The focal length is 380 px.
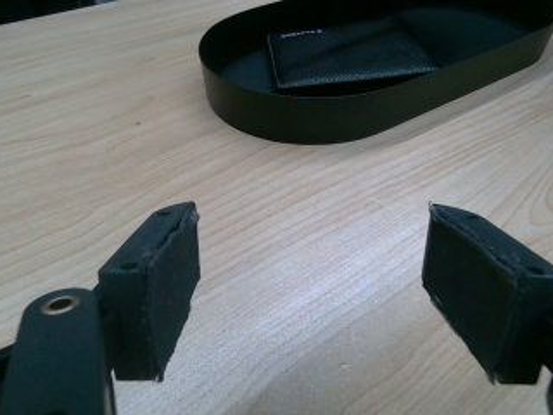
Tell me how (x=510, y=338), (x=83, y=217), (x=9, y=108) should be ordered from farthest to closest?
(x=9, y=108)
(x=83, y=217)
(x=510, y=338)

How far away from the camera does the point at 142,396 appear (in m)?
0.13

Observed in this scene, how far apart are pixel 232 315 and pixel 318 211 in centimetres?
6.7

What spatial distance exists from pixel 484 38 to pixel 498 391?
0.30 meters

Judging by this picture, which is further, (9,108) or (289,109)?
(9,108)

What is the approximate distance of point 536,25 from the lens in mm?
313

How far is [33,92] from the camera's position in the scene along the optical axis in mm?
280

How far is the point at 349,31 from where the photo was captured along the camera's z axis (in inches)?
11.22

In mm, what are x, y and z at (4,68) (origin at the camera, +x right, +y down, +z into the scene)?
(-228, -116, 311)

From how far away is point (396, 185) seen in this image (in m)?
0.20

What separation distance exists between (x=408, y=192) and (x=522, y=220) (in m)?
0.05

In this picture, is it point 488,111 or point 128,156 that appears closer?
point 128,156

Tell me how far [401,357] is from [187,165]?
0.483 ft

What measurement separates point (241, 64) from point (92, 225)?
0.573 ft

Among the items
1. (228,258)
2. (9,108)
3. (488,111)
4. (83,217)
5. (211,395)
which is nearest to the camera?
(211,395)

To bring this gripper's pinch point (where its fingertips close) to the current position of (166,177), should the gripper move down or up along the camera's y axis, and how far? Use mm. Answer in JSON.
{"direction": "up", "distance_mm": 24}

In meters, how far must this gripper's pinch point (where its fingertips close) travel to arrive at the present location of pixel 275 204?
0.08

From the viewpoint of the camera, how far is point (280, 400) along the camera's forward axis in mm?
126

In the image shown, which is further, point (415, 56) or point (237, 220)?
point (415, 56)

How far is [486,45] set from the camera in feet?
1.01

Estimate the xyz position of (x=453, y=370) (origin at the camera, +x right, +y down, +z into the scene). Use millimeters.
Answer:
(62, 57, 131)

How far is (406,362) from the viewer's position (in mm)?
134

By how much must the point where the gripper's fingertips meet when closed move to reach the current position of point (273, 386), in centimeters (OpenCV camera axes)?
(-1.1, 5.4, 1.6)

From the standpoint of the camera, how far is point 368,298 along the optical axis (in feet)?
0.50

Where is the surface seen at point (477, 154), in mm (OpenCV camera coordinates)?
(114, -30, 212)

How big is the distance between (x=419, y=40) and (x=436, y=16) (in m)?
0.12

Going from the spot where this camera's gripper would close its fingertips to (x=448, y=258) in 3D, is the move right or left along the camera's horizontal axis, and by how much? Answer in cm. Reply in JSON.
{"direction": "right", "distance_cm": 3.1}
